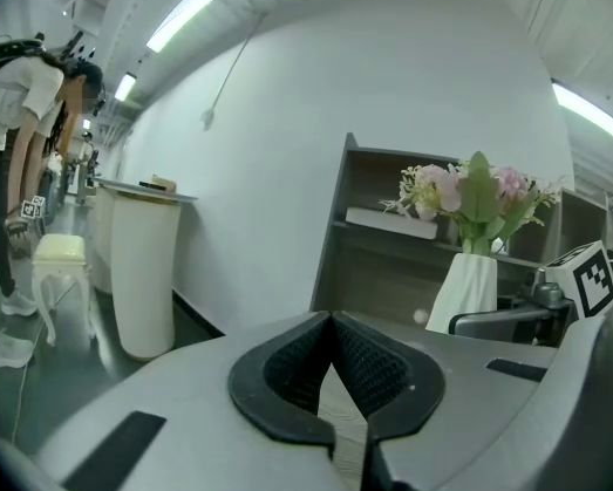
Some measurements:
Query: what is distance of the vase at (464,291) to the camera
Result: 137 millimetres
Query: what is distance of the surface at (257,122) to the camera
Result: 777 millimetres
Query: what is distance of the surface at (336,222) to the camera
Result: 455 millimetres
Query: what is distance of the surface at (270,179) to the camera
Result: 732 millimetres
Query: what is distance of the surface at (318,138) to the camera
Result: 628 millimetres
Query: what is distance of the surface at (186,97) to the camera
Result: 1231 millimetres
Query: Can you tell how far the surface at (229,293) is from the camera?
Result: 857 millimetres
